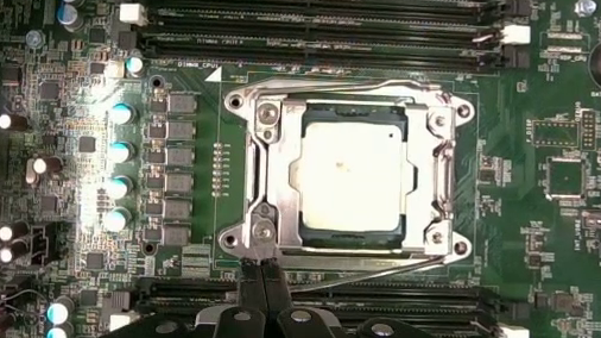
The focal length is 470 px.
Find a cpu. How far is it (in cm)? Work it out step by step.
Position in the image: (355, 179)
Opposite edges: (351, 121), (351, 231)
Size in the image = 231 − 121 = 110 px
Physical size ≈ 4.3 cm
Depth = focal length × physical size / size in the image = 470 × 4.3 / 110 = 18.4 cm
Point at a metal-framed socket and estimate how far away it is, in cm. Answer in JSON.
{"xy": [441, 175], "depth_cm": 19.0}
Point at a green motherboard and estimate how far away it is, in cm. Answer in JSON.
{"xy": [560, 116], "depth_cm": 19.9}
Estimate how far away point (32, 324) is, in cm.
18.9
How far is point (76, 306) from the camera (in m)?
0.189
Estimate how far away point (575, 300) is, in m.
0.196
